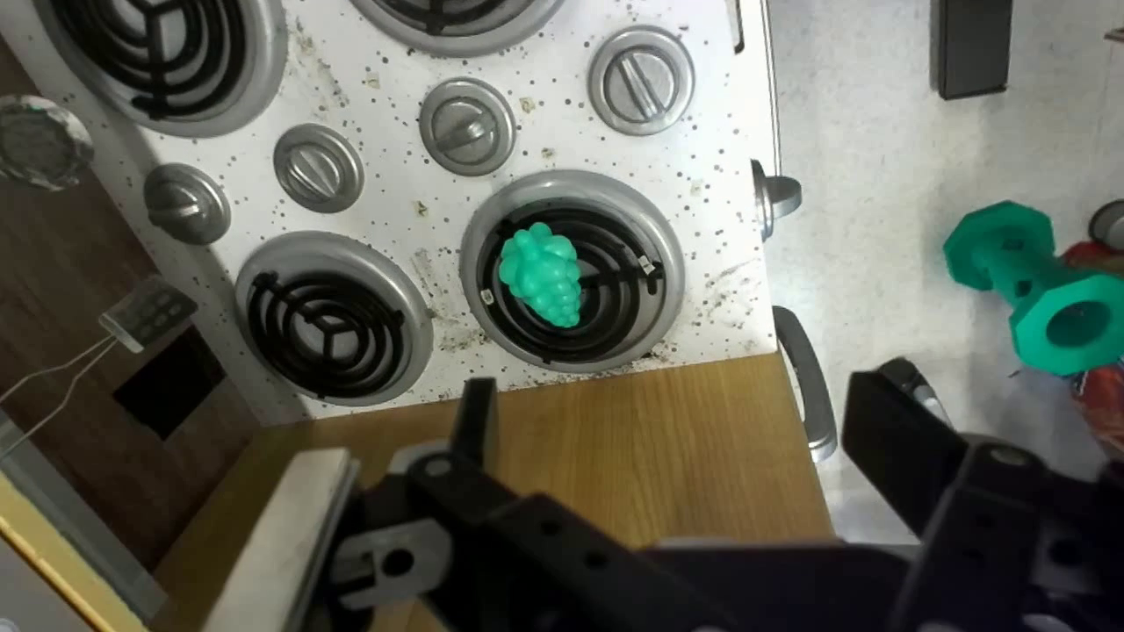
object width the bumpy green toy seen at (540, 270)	4.8 centimetres
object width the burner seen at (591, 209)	13.0 centimetres
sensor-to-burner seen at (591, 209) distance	35.5 centimetres
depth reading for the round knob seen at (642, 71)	31.9 centimetres
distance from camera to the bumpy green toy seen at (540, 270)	32.1 centimetres
